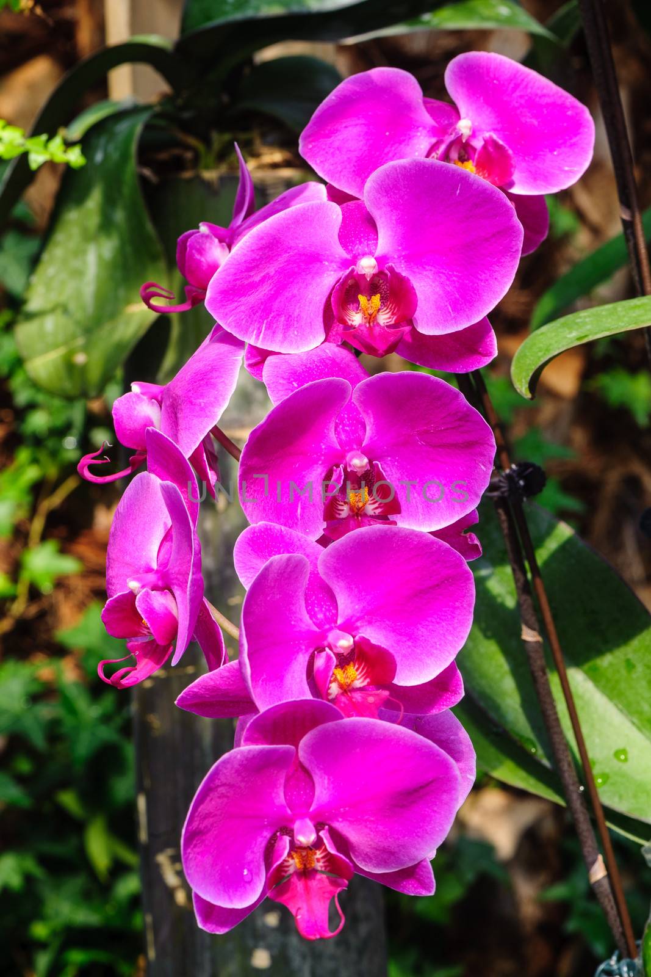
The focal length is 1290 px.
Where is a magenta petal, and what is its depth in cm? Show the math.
Pixel: (182, 568)
Edges: (170, 482), (176, 664)
Size in the image = √((176 - 170)² + (664 - 482)²) = 182 px
Physical size ≈ 5.0 cm
Distance from the camera = focal length × physical size / size in the image = 1290 × 5.0 / 182 = 35.4 cm
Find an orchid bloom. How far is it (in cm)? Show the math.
Pixel: (373, 265)
Edges: (206, 306), (519, 227)
Size in the image = √((519 - 206)² + (306 - 227)²) = 323 px
Physical size ≈ 9.4 cm
Distance from the camera = focal length × physical size / size in the image = 1290 × 9.4 / 323 = 37.5 cm
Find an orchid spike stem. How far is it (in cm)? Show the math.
Pixel: (543, 691)
Edges: (478, 370), (622, 949)
Size in the image = √((622 - 478)² + (949 - 370)²) = 597 px
Physical size ≈ 19.1 cm
Distance from the camera = focal length × physical size / size in the image = 1290 × 19.1 / 597 = 41.3 cm
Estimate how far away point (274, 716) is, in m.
0.34
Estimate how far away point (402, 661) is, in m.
0.36
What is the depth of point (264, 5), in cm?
54.1
